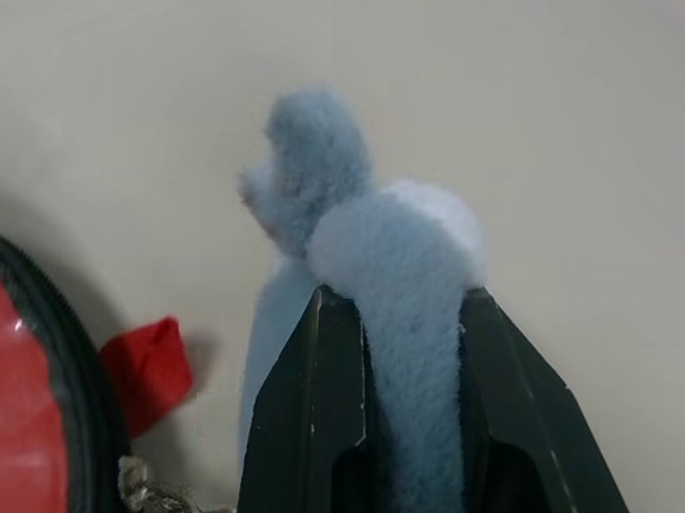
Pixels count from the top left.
lens-to-soft grey-blue charm at (361,222) distance = 82 mm
point (171,342) z-depth = 150 mm
distance from camera to point (287,212) = 94 mm
camera depth of point (134,278) = 157 mm
distance point (414,431) to the soft grey-blue charm at (361,222) = 30 mm
nearer to lens (point (0,230) / point (465,240)) = point (465,240)
farthest of point (414,431) and point (284,213) = point (284,213)
Euclidean point (134,278)–point (465,240) = 108 mm
